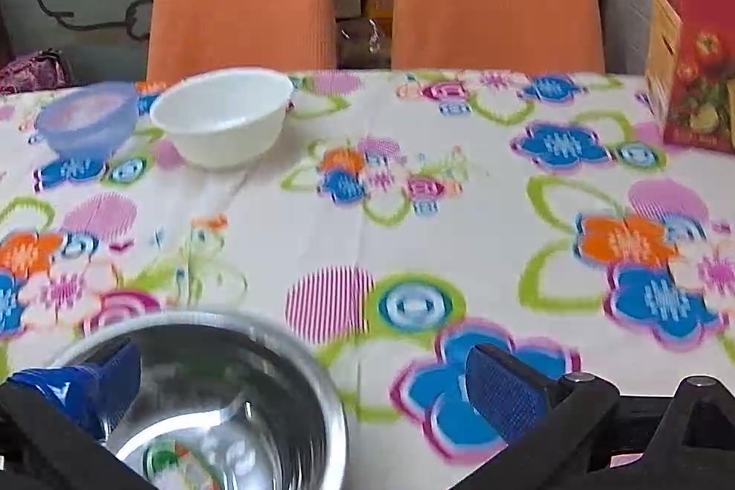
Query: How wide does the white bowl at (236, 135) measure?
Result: 9.3 cm
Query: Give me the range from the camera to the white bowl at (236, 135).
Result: 40.6 cm
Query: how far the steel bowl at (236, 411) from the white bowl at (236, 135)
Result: 22.1 cm
